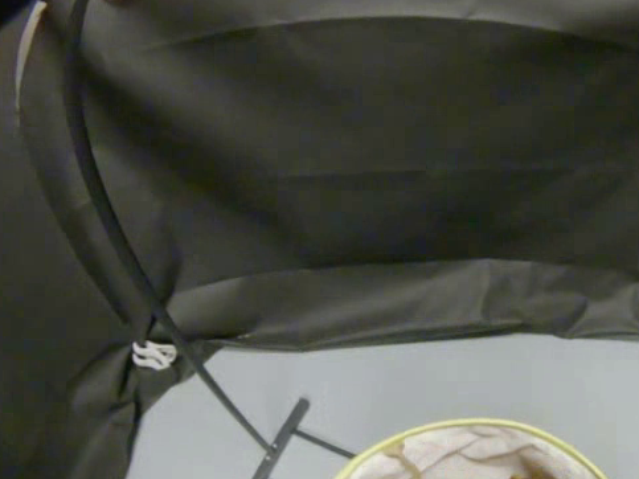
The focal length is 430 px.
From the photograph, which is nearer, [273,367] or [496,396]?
[496,396]

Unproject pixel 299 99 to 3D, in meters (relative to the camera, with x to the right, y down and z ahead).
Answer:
(-0.051, -0.241, 0.629)

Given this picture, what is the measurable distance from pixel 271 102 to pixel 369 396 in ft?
2.291

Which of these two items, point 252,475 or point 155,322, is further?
point 155,322

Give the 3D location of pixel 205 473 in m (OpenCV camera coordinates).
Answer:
(-0.306, 0.525, 0.790)

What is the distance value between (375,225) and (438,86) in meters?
0.302

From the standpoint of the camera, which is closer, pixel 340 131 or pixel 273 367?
pixel 340 131

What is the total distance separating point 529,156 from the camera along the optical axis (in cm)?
60.7

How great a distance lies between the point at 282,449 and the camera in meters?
0.801

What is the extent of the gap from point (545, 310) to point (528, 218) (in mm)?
285

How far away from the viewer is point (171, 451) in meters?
0.856

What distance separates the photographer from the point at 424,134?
628mm

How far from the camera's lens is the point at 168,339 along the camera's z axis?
103.6cm

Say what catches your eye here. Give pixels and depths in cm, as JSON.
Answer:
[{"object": "black cloth wall", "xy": [458, 143], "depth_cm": 62.5}]

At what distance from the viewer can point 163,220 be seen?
848 millimetres

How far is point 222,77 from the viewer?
2.023 ft

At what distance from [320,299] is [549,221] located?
1.664 feet

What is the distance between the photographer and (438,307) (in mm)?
871
